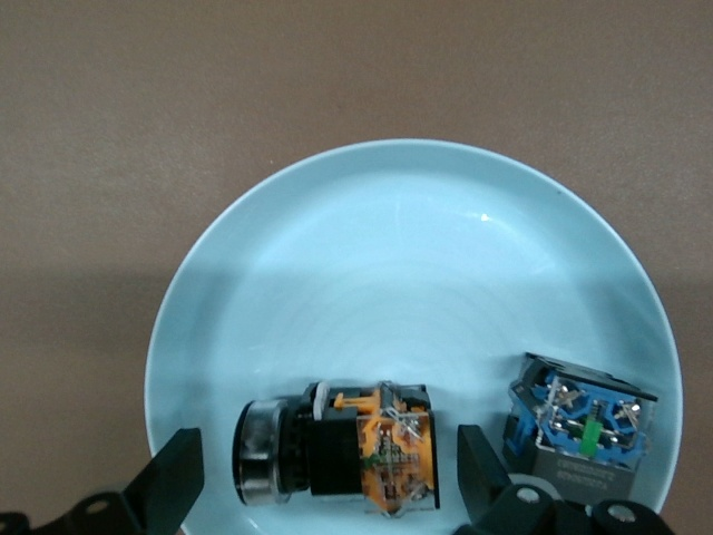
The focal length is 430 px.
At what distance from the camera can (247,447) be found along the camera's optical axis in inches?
5.51

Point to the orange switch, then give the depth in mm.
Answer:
(340, 456), 138 mm

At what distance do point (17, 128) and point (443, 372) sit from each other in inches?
7.67

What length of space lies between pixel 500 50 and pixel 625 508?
0.147 metres

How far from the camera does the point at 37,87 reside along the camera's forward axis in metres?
0.171

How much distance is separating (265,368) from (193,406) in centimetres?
3.1

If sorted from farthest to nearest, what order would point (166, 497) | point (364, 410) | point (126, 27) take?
point (126, 27)
point (364, 410)
point (166, 497)

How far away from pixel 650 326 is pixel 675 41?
3.95 inches

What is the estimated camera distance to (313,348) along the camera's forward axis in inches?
6.53

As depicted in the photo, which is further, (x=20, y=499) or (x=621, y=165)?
(x=20, y=499)

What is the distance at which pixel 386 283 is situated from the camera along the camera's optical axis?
162mm

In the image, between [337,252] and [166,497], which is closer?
[166,497]

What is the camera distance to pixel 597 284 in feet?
0.498

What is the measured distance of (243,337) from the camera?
0.547 feet

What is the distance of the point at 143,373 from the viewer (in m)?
0.175

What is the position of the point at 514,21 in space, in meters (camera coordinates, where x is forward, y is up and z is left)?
(0.155, 0.091, -0.056)

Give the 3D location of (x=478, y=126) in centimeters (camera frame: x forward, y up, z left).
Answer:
(15.9, 5.4, -4.4)

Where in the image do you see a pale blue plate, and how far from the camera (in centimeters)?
[412,239], 16.0 centimeters

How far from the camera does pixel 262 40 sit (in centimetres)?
16.3
